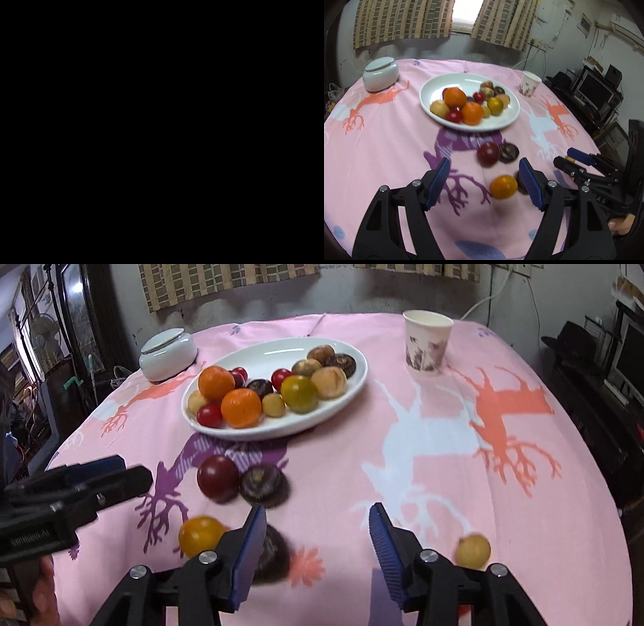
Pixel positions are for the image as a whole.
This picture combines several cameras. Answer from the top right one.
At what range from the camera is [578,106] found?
82.6cm

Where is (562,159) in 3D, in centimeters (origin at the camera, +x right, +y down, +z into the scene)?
(11.2, 4.7, 14.3)

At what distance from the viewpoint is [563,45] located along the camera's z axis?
0.914 m

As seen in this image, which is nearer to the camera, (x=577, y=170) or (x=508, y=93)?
(x=577, y=170)

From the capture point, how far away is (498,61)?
1.001 meters

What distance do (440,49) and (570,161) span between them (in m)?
1.067

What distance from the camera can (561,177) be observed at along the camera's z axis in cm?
21.3

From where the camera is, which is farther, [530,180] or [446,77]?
[446,77]

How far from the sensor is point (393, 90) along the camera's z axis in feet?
0.910

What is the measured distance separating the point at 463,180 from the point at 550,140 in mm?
239

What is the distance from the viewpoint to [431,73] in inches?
14.71

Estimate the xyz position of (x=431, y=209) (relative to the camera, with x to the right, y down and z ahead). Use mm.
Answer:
(-72, 113, 130)

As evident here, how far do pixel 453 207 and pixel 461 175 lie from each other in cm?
5.2

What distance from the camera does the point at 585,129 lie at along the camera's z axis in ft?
2.567

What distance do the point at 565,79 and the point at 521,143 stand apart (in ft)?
3.723

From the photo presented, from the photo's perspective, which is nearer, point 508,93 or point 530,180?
point 530,180

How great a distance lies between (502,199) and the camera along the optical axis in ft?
0.541
